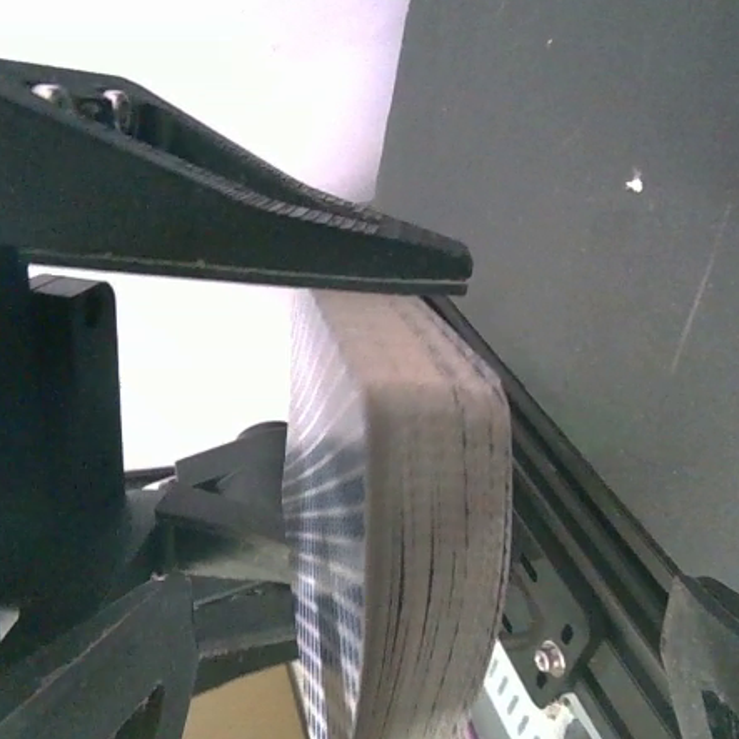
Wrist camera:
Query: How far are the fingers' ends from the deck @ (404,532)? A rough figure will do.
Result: 0.03 metres
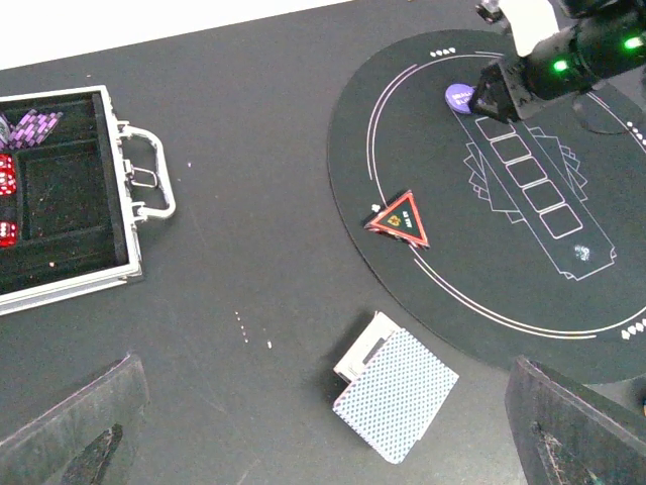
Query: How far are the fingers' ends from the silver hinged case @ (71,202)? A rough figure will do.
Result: 0.37 metres
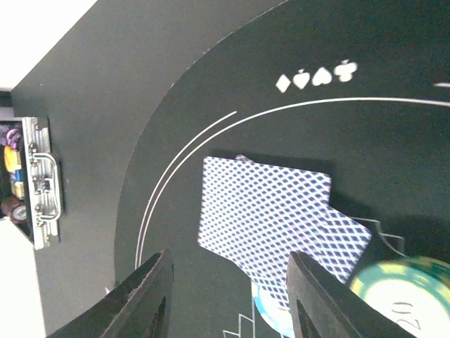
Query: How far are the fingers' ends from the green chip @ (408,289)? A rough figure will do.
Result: 0.07 metres
